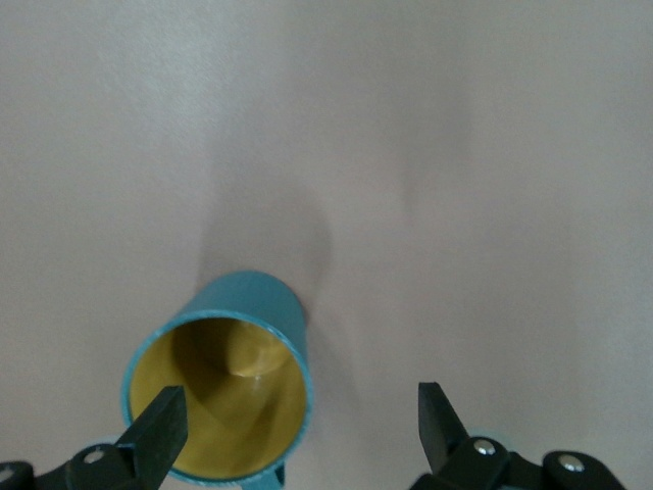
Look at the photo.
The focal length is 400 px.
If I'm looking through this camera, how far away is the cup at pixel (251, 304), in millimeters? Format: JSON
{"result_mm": 185}

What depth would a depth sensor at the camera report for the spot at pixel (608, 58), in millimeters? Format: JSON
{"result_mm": 253}

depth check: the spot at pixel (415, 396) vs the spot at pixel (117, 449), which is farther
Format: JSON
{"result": "spot at pixel (415, 396)"}

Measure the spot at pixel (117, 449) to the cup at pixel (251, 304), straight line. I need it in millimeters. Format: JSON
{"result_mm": 84}

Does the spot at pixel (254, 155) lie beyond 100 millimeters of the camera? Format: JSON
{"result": true}

